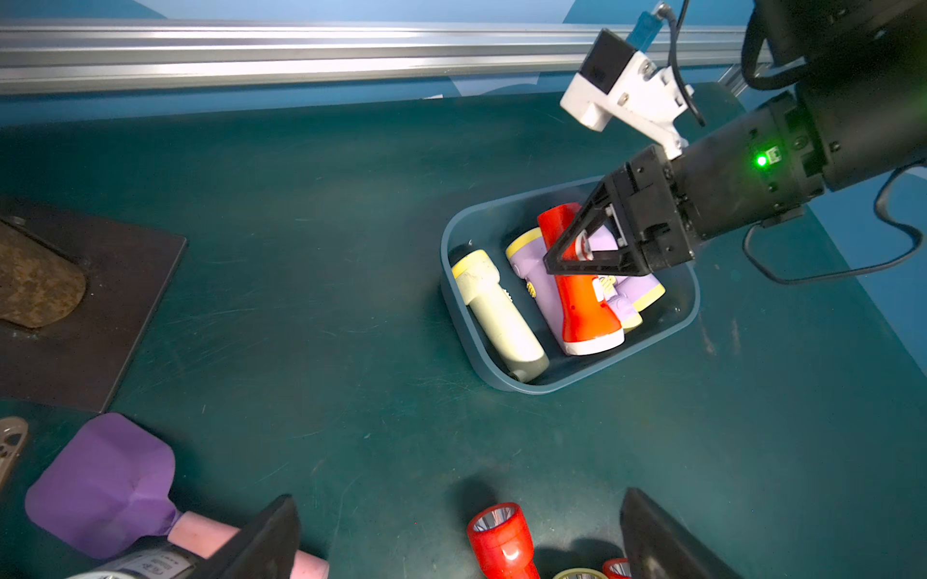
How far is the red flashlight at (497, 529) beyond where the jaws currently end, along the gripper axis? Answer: 0.077m
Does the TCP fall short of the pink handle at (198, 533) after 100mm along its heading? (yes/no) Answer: no
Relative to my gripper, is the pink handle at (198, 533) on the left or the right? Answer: left
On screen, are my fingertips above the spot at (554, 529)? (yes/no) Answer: yes
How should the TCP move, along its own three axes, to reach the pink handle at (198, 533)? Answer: left: 0.166m, down: 0.125m, forward: 0.061m
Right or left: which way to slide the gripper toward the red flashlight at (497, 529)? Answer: right
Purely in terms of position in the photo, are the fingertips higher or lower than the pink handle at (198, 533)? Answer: higher
